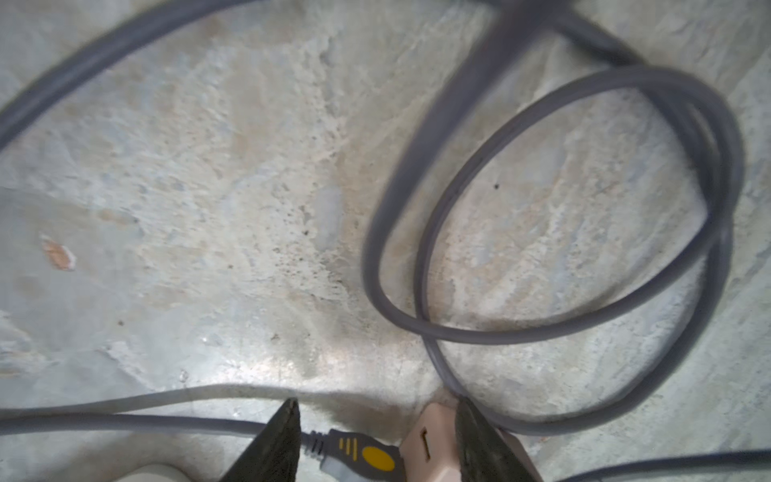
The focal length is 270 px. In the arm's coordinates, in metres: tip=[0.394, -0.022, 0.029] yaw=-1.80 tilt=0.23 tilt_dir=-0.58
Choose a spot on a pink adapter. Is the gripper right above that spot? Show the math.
Pink adapter: pixel (434, 450)
Where the gripper would land: (372, 378)
Error right in the picture ≈ 0.022 m
Error up in the picture ≈ -0.013 m
Picture right, in the arm's axes = (cos(yaw), sin(yaw)) = (cos(-1.80), sin(-1.80)) = (-0.227, -0.974)
Picture up, in the arm's axes = (-sin(yaw), cos(yaw)) = (0.974, -0.227)
Move = error right * picture right + error up * picture up = 0.022 * (-0.227, -0.974) + (-0.013) * (0.974, -0.227) = (-0.018, -0.018) m
New position = tip + move = (0.394, -0.022) + (-0.018, -0.018) = (0.376, -0.040) m
Length of the move = sqrt((-0.018)^2 + (-0.018)^2) = 0.025 m
Lined up (within 0.02 m)? 0.025 >= 0.02, so no
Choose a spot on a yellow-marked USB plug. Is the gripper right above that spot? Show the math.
Yellow-marked USB plug: pixel (366, 454)
Where the gripper would land: (372, 378)
Error right in the picture ≈ -0.003 m
Error up in the picture ≈ -0.020 m
Picture right, in the arm's axes = (cos(yaw), sin(yaw)) = (cos(-1.80), sin(-1.80)) = (-0.227, -0.974)
Picture up, in the arm's axes = (-sin(yaw), cos(yaw)) = (0.974, -0.227)
Move = error right * picture right + error up * picture up = -0.003 * (-0.227, -0.974) + (-0.020) * (0.974, -0.227) = (-0.019, 0.007) m
New position = tip + move = (0.394, -0.022) + (-0.019, 0.007) = (0.375, -0.015) m
Length of the move = sqrt((-0.019)^2 + 0.007^2) = 0.02025 m
Lined up (within 0.02 m)? 0.02025 >= 0.02, so no
